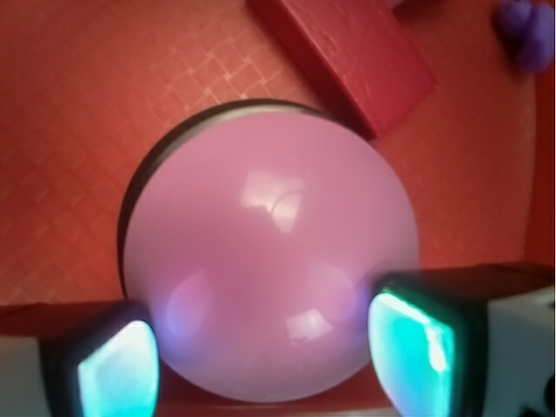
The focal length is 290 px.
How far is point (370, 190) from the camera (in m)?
0.065
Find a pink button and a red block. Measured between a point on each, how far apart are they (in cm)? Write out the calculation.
Pink button: at (268, 261), depth ≈ 6.1 cm
Red block: at (347, 56), depth ≈ 7.9 cm
Offset in the image plane ≈ 5.9 cm
Depth offset = 7.9 - 6.1 = 1.8 cm
Distance = √(offset in the image plane² + depth offset²) = √(5.9² + 1.8²) = 6.2 cm
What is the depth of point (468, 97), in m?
0.104
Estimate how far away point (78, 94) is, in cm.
7.9
